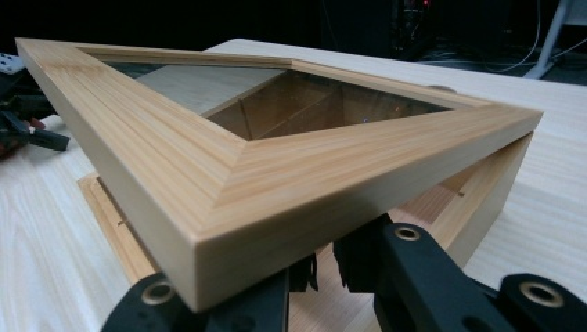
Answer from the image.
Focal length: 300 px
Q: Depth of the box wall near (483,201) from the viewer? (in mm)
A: 156 mm.
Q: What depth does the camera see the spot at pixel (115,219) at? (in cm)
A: 18.7 cm.
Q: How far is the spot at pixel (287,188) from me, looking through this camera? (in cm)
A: 6.1 cm.
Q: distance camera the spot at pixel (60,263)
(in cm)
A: 26.9 cm.
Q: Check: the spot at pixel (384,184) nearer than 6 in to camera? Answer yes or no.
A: Yes.
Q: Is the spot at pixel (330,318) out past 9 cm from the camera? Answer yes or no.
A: Yes.
